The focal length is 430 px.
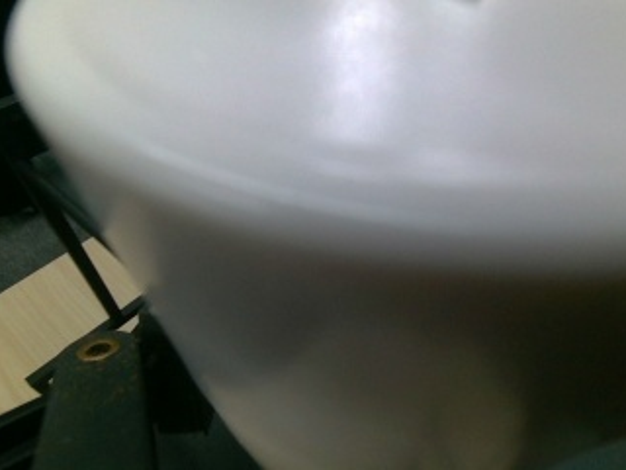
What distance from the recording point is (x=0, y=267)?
1.400m

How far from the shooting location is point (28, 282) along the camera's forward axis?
56.8cm

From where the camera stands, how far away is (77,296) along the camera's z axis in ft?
1.818

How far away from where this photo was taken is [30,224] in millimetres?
1521

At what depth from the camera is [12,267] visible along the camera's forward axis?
140.2cm

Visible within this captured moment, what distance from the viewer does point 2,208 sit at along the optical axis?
1.486 metres

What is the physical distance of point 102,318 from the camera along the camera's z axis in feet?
1.743
